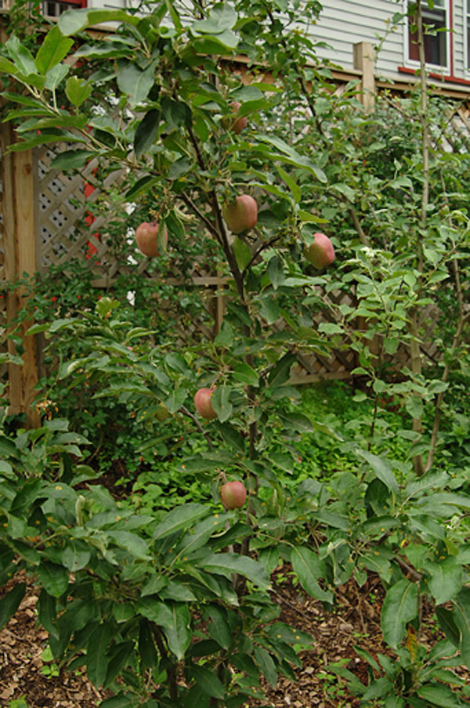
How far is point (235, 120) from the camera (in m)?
1.290
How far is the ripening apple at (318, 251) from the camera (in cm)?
133.4
